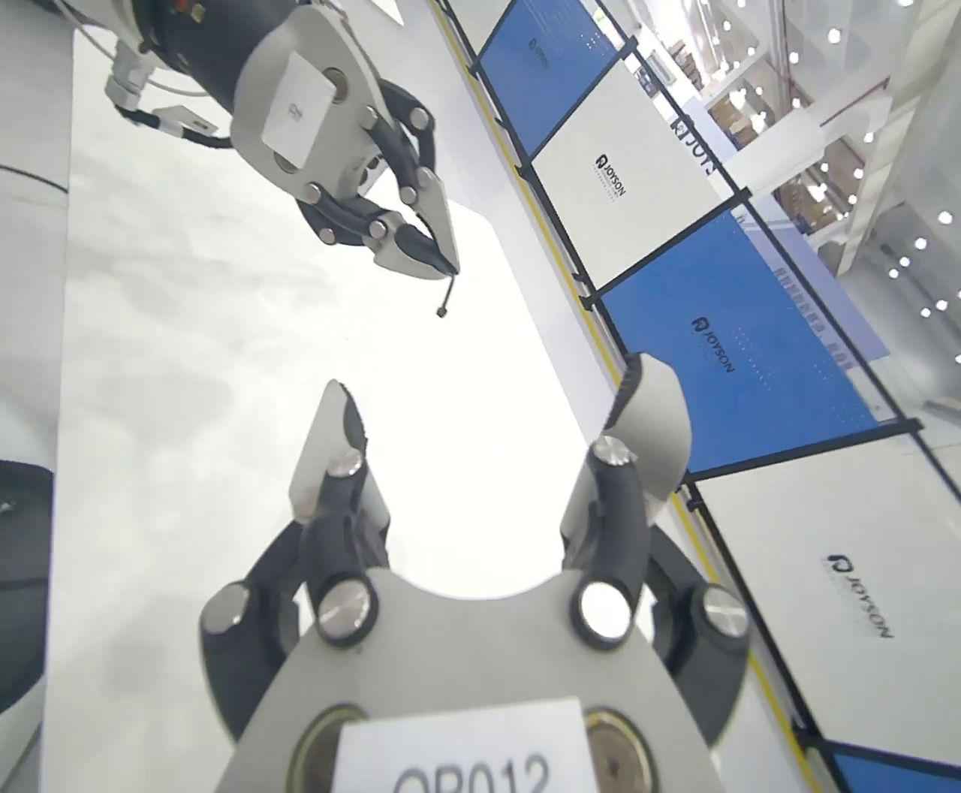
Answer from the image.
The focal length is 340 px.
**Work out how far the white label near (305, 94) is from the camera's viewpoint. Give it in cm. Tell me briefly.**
Approximately 18.9 centimetres.

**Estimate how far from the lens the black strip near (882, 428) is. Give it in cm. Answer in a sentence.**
It's roughly 156.6 centimetres from the lens.

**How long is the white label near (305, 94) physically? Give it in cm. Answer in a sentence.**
I'd say 5.1 centimetres.

